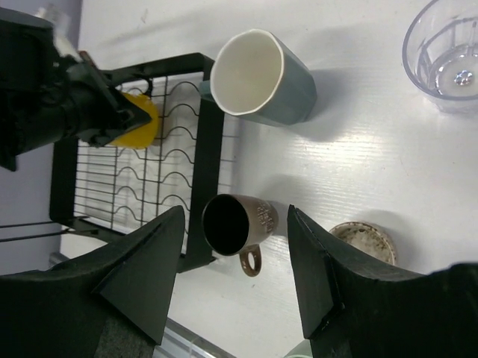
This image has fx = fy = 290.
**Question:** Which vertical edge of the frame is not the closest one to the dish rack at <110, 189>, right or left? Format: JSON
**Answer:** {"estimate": "right"}

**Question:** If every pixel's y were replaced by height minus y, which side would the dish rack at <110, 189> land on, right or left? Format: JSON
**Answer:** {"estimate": "left"}

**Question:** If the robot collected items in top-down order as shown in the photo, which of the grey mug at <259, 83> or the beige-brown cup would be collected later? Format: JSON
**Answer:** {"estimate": "the beige-brown cup"}

